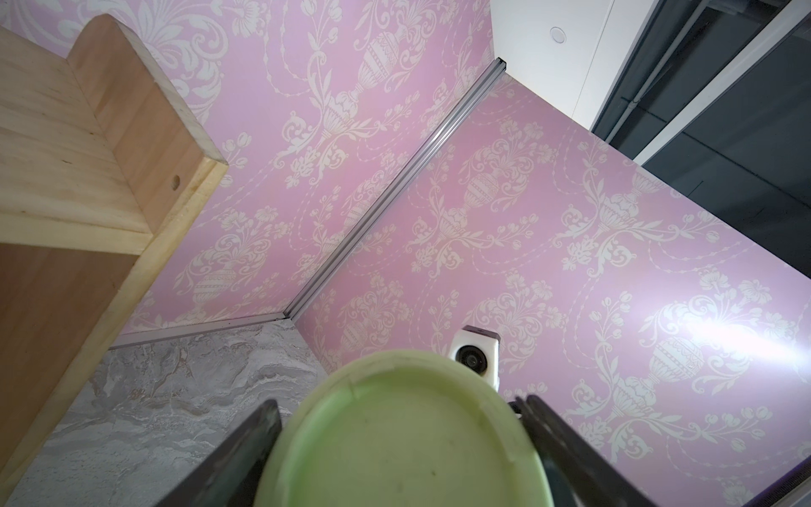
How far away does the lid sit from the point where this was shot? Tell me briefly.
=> The lid lies at roughly 84 mm from the camera.
